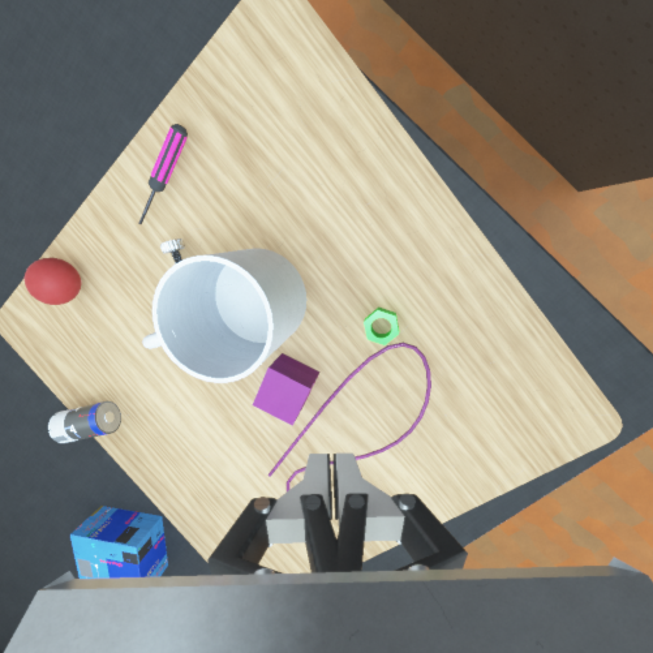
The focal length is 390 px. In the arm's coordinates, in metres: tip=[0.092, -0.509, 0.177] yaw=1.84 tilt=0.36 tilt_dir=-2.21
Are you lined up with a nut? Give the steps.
Nut: at (381, 336)
Where the gripper would land: (373, 327)
Gap right in the picture ≈ 0.007 m
Gap up in the picture ≈ -0.005 m
Picture right, in the arm's axes = (cos(yaw), sin(yaw)) = (cos(1.84), sin(1.84)) = (-0.266, 0.964)
Picture up, in the arm's axes = (-sin(yaw), cos(yaw)) = (-0.964, -0.266)
Move = gap right · picture right + gap up · picture up = 0.007 · (-0.266, 0.964) + (-0.005) · (-0.964, -0.266) = (0.003, 0.008) m
Goal = tip + move = (0.092, -0.509) + (0.003, 0.008) = (0.095, -0.501) m
Length of the move = √(0.003² + 0.008²) = 0.009 m
Lined up (within 0.02 m)? 0.009 < 0.02, so yes
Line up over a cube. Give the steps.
Cube: at (286, 389)
Where the gripper would land: (373, 327)
Gap right in the picture ≈ -0.066 m
Gap up in the picture ≈ -0.044 m
Picture right, in the arm's axes = (cos(yaw), sin(yaw)) = (cos(1.84), sin(1.84)) = (-0.266, 0.964)
Picture up, in the arm's axes = (-sin(yaw), cos(yaw)) = (-0.964, -0.266)
Move = gap right · picture right + gap up · picture up = -0.066 · (-0.266, 0.964) + (-0.044) · (-0.964, -0.266) = (0.060, -0.052) m
Goal = tip + move = (0.092, -0.509) + (0.060, -0.052) = (0.152, -0.561) m
Length of the move = √(0.060² + (-0.052)²) = 0.079 m
Lined up before moving (within 0.02 m)? 0.079 ≥ 0.02, so no
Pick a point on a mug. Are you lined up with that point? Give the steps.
Mug: at (227, 312)
Where the gripper would land: (373, 327)
Gap right in the picture ≈ -0.129 m
Gap up in the picture ≈ 0.011 m
Picture right, in the arm's axes = (cos(yaw), sin(yaw)) = (cos(1.84), sin(1.84)) = (-0.266, 0.964)
Picture up, in the arm's axes = (-sin(yaw), cos(yaw)) = (-0.964, -0.266)
Move = gap right · picture right + gap up · picture up = -0.129 · (-0.266, 0.964) + 0.011 · (-0.964, -0.266) = (0.024, -0.127) m
Goal = tip + move = (0.092, -0.509) + (0.024, -0.127) = (0.116, -0.636) m
Length of the move = √(0.024² + (-0.127)²) = 0.129 m
Lined up (within 0.02 m)? 0.129 ≥ 0.02, so no
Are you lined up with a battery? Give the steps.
Battery: at (85, 422)
Where the gripper would land: (373, 327)
Gap right in the picture ≈ -0.274 m
Gap up in the picture ≈ -0.098 m
Picture right, in the arm's axes = (cos(yaw), sin(yaw)) = (cos(1.84), sin(1.84)) = (-0.266, 0.964)
Picture up, in the arm's axes = (-sin(yaw), cos(yaw)) = (-0.964, -0.266)
Move = gap right · picture right + gap up · picture up = -0.274 · (-0.266, 0.964) + (-0.098) · (-0.964, -0.266) = (0.167, -0.238) m
Goal = tip + move = (0.092, -0.509) + (0.167, -0.238) = (0.259, -0.747) m
Length of the move = √(0.167² + (-0.238)²) = 0.291 m
Lined up (within 0.02 m)? 0.291 ≥ 0.02, so no
